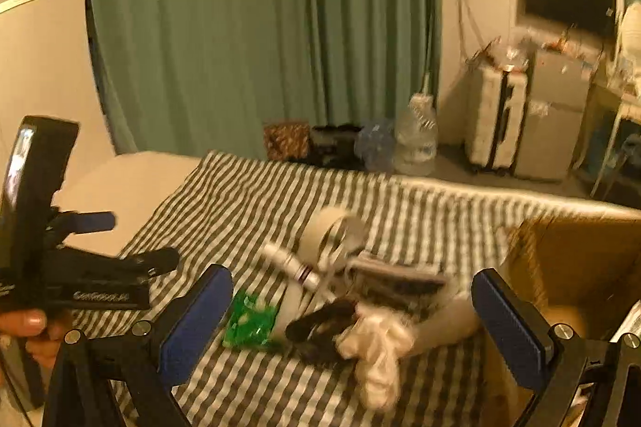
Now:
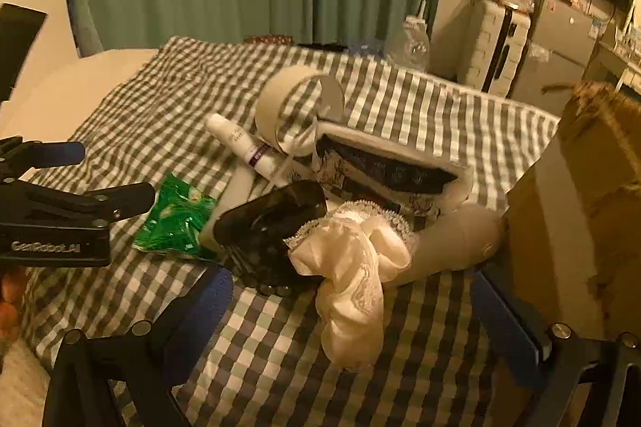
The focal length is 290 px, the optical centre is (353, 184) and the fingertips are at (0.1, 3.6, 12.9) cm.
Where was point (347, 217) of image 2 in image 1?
[372, 321]
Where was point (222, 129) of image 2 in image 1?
[276, 256]
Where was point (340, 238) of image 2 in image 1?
[369, 335]
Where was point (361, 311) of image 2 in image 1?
[384, 376]
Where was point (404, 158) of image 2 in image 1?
[408, 278]
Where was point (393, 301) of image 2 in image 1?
[406, 367]
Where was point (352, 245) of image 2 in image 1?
[376, 338]
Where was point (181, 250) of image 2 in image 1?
[257, 344]
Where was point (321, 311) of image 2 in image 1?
[358, 378]
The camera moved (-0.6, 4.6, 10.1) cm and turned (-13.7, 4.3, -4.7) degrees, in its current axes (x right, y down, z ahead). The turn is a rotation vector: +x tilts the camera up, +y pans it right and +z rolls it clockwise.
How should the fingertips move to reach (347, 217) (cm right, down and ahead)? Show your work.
Match in image 1: (372, 321)
Lens distortion: too large to triangulate
Depth ≈ 16.1 cm
Right of the camera = (x - centre x) · depth / focal length = (347 - 353) · 16.1 / 290 = -0.3 cm
Down from the camera = (y - centre y) · depth / focal length = (217 - 184) · 16.1 / 290 = 1.8 cm
Offset = (right, down, depth) - fingertips = (-0.3, 1.8, 16.1) - (0.1, 3.6, 12.9) = (-0.4, -1.8, 3.2) cm
Would closing now pinch that exact spot? no
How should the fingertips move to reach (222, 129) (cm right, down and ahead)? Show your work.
Match in image 1: (276, 256)
Lens distortion: too large to triangulate
Depth ≈ 23.3 cm
Right of the camera ≈ -11.5 cm
Down from the camera ≈ -4.8 cm
Offset = (right, down, depth) - fingertips = (-11.5, -4.8, 23.3) - (0.1, 3.6, 12.9) = (-11.6, -8.4, 10.4) cm
Would closing now pinch that exact spot? no
